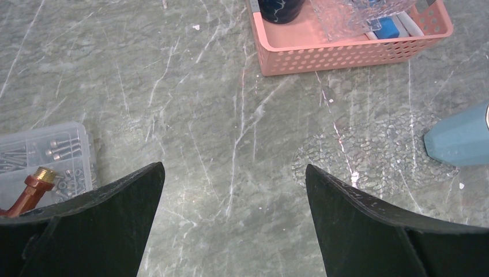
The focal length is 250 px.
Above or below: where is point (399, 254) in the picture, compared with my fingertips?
below
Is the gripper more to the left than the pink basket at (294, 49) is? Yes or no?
yes
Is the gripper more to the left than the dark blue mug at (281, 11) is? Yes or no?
yes
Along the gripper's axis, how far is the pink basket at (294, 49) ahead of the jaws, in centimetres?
about 22.6 cm
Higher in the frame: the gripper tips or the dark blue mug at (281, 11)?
the dark blue mug at (281, 11)
